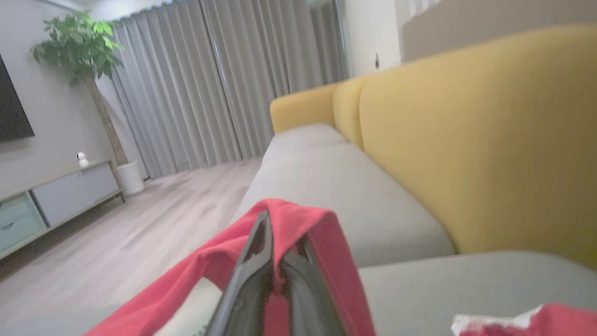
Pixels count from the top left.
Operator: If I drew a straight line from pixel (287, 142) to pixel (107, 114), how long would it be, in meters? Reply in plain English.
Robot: The actual distance between pixel (287, 142) and pixel (107, 114) is close to 2.35 meters.
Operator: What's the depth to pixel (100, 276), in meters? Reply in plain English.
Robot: Pixel (100, 276) appears at a camera distance of 1.37 meters.
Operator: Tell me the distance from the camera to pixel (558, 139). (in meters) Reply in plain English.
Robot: The photo places pixel (558, 139) at a depth of 0.47 meters.
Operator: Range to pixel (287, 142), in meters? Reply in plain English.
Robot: By my estimate, pixel (287, 142) is 2.06 meters from the camera.
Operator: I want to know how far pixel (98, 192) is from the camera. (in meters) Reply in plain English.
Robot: In this image, the depth of pixel (98, 192) is roughly 2.49 meters.
